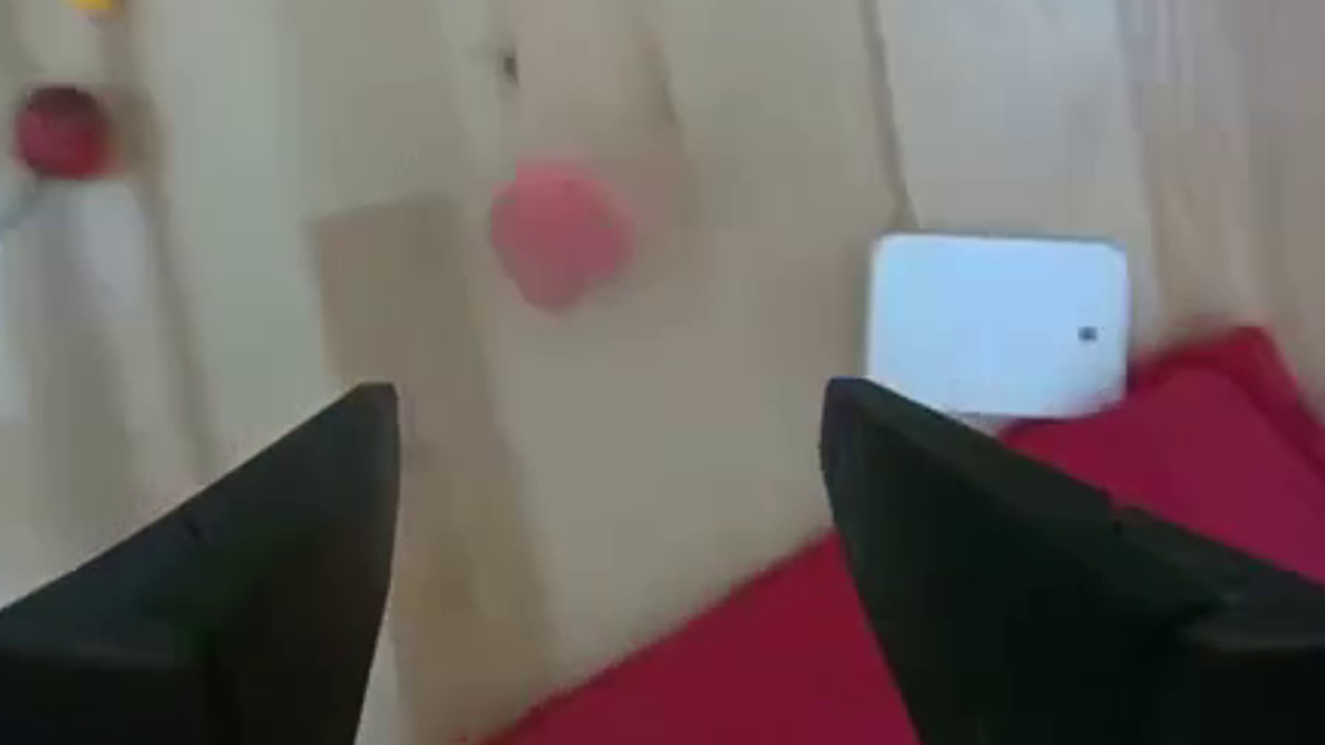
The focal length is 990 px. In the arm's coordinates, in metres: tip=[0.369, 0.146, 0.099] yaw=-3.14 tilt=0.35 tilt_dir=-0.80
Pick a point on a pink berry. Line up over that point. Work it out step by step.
Pink berry: at (557, 233)
Spot straight below the gripper: (692, 280)
Error right in the image ≈ -0.029 m
Error up in the image ≈ 0.010 m
Image right, in the arm's axes = (cos(yaw), sin(yaw)) = (cos(-3.14), sin(-3.14)) = (-1.000, -0.002)
Image up, in the arm's axes = (-sin(yaw), cos(yaw)) = (0.002, -1.000)
Move = error right × image right + error up × image up = -0.029 × (-1.000, -0.002) + 0.010 × (0.002, -1.000) = (0.029, -0.010) m
New position = tip + move = (0.369, 0.146) + (0.029, -0.010) = (0.398, 0.136) m
Length of the move = √(0.029² + (-0.010)²) = 0.031 m
Lined up before the move (within 0.02 m)? 0.031 ≥ 0.02, so no
